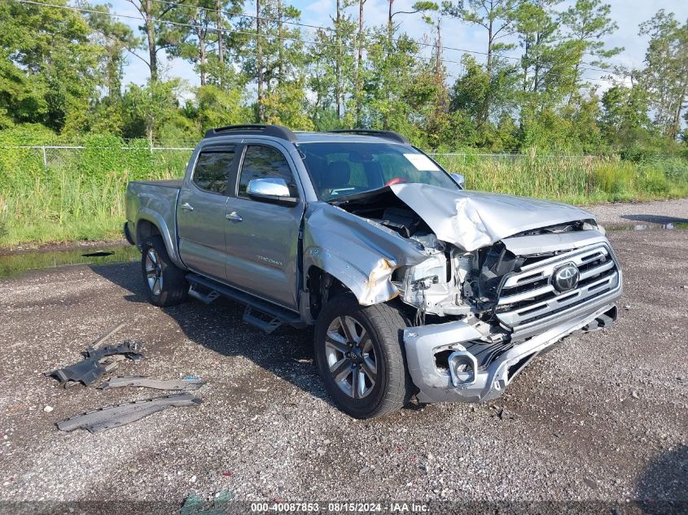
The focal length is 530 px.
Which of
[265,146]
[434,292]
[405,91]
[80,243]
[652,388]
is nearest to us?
[434,292]

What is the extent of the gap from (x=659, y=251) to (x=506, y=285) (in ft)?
24.8

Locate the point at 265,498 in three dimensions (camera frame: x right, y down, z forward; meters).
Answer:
(-0.43, 1.30, 2.86)

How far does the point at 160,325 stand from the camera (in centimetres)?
567

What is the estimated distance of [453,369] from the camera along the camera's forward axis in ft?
10.2

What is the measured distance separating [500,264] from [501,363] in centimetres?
67

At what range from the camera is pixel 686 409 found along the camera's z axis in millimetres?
3695

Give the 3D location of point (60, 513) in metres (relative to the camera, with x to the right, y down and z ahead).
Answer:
(-1.46, 1.32, 2.73)

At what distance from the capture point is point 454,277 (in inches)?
136

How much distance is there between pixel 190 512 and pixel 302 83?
27.3m

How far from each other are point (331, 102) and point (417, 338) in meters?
27.5

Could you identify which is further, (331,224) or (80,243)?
(80,243)

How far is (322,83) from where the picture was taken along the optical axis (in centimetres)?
2858

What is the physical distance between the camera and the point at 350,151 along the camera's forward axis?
4.80 m

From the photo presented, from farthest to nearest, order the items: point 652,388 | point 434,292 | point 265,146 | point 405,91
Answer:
point 405,91 > point 265,146 > point 652,388 > point 434,292

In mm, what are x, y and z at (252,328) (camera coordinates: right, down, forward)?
(-946, 735, 5496)

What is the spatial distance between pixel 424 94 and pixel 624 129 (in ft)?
56.3

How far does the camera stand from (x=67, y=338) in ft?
17.2

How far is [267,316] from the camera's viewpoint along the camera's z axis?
4.81 meters

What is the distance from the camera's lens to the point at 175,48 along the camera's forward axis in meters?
38.7

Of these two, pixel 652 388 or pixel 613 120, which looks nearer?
pixel 652 388

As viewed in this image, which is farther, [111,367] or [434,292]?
[111,367]

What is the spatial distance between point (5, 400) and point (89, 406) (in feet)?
2.20
